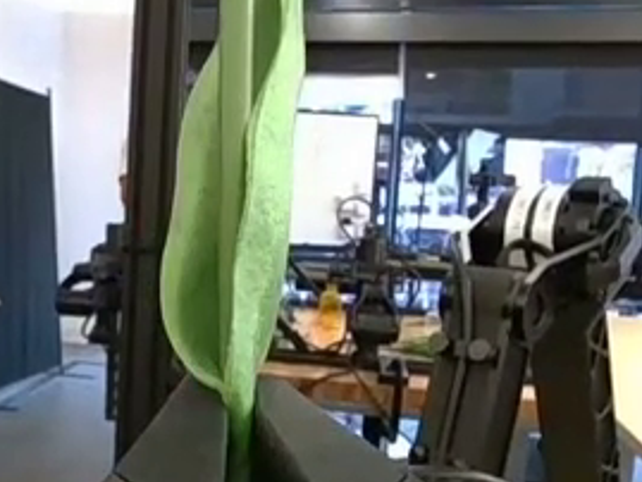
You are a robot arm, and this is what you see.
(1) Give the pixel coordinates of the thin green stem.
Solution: [237, 351]
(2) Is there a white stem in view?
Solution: no
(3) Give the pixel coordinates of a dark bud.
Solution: I can't see the dark bud here.
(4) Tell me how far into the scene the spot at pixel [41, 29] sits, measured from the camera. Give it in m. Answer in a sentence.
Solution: Its depth is about 4.35 meters.
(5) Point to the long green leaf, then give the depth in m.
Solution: [208, 196], 0.10 meters
